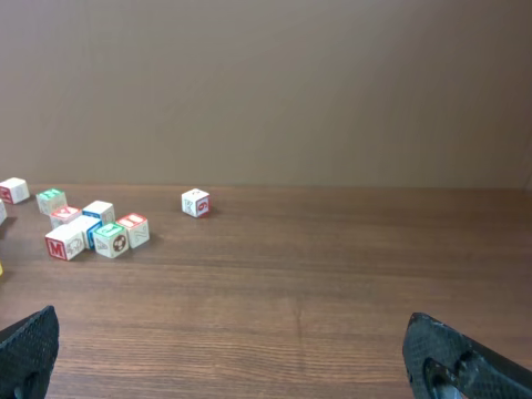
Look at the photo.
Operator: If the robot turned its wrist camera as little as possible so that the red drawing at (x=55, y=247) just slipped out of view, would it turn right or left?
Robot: right
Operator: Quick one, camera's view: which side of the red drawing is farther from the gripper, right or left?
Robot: left
